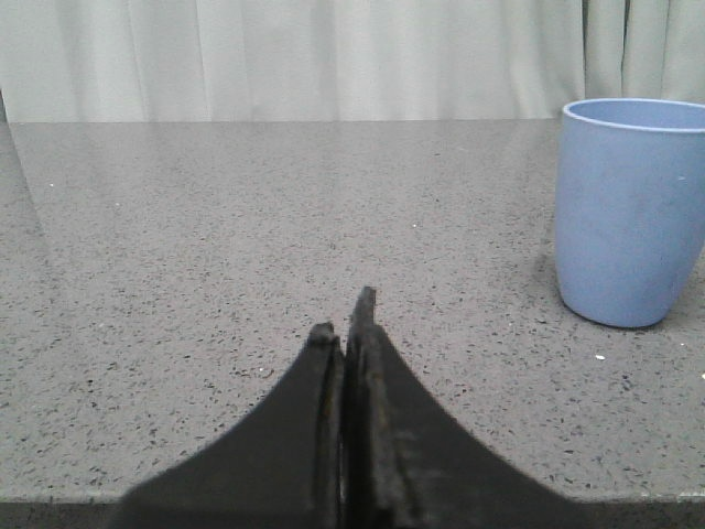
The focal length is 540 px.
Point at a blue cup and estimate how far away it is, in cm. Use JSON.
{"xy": [630, 187], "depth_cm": 24.1}
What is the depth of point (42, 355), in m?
0.267
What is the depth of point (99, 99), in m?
0.760
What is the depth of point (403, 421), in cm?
7.7
